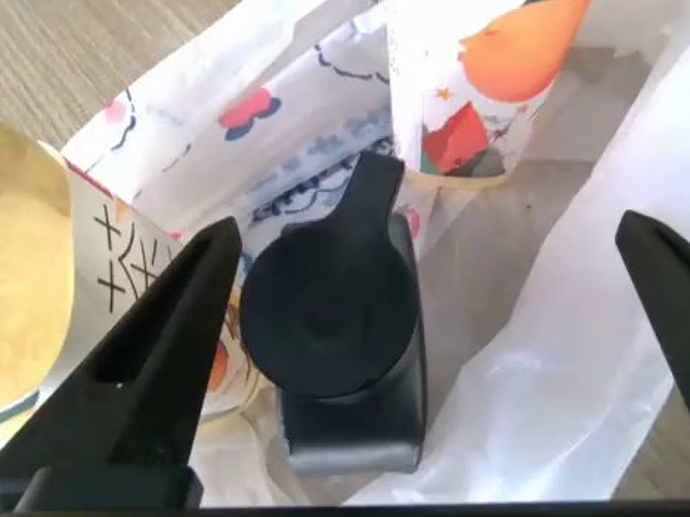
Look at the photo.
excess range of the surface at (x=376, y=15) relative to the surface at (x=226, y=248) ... 12 centimeters
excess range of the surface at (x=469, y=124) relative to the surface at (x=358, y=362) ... 7 centimeters
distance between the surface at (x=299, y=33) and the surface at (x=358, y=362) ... 19 centimeters
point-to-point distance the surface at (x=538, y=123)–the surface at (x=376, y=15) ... 10 centimeters
